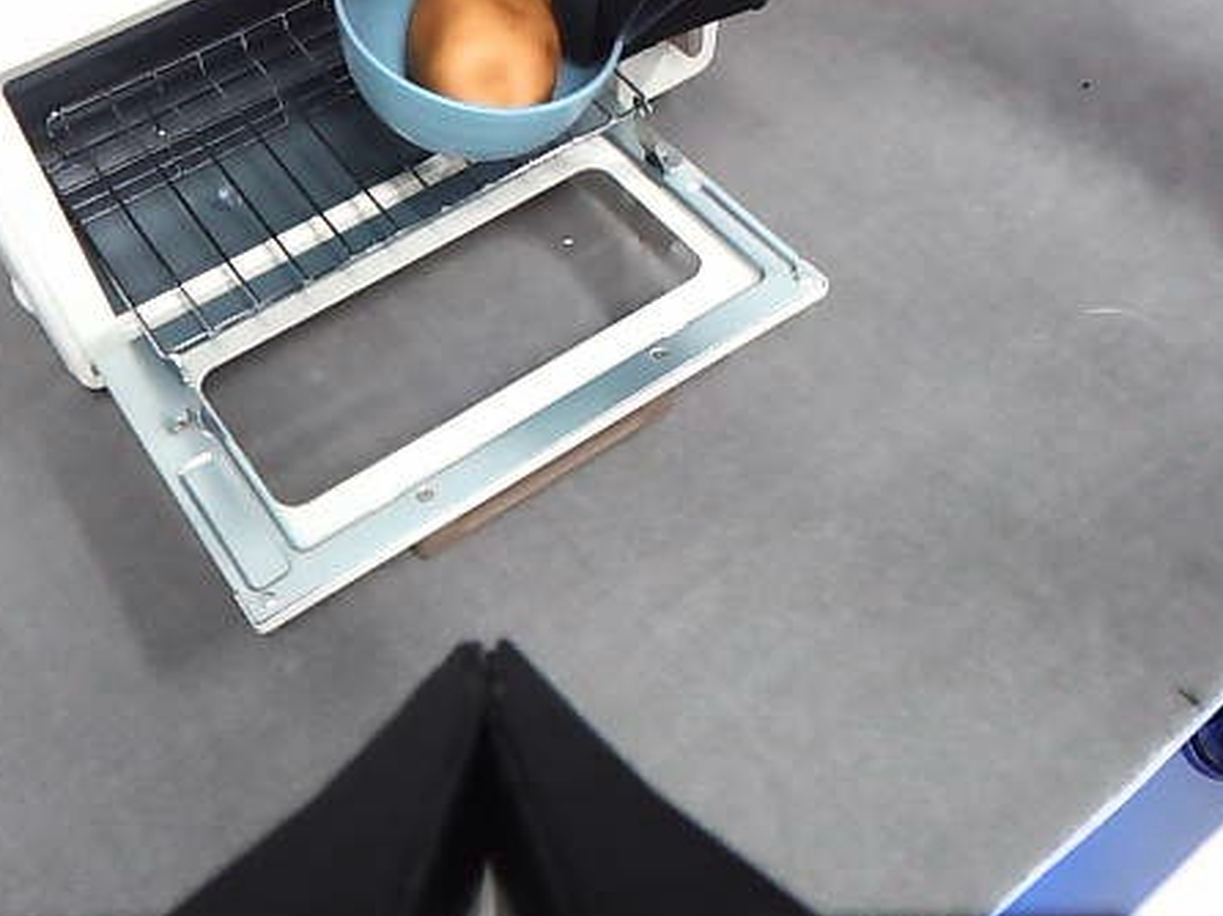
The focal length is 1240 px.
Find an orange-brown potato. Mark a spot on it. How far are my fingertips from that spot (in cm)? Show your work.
Where the fingertips would meet: pixel (494, 731), depth ≈ 12.3 cm
Orange-brown potato: pixel (483, 34), depth ≈ 51.2 cm
Ahead = object depth − fingertip depth = 51.2 − 12.3 = 38.9 cm
Right of the fingertips ≈ -0.1 cm
Down from the fingertips ≈ -19.4 cm
Straight-line distance = √(ahead² + right² + down²) = √(38.9² + (-0.1)² + (-19.4)²) = 43.5 cm
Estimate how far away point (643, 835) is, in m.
0.09
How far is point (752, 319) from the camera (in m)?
0.54
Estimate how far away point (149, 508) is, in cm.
55.7
